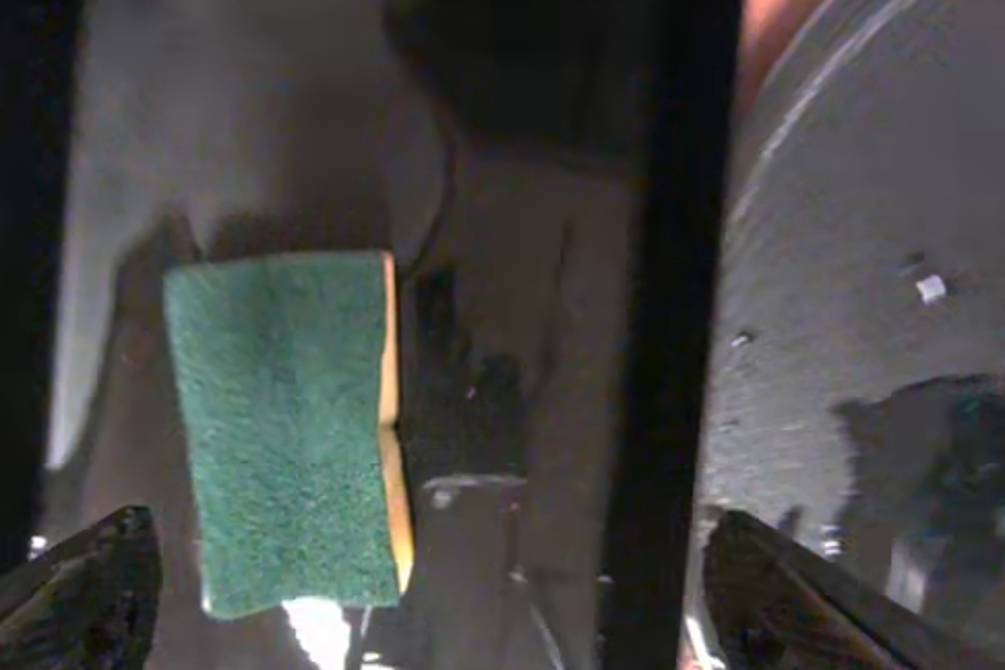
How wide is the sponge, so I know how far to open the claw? 5.1 cm
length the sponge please I'd put the sponge at 8.7 cm.
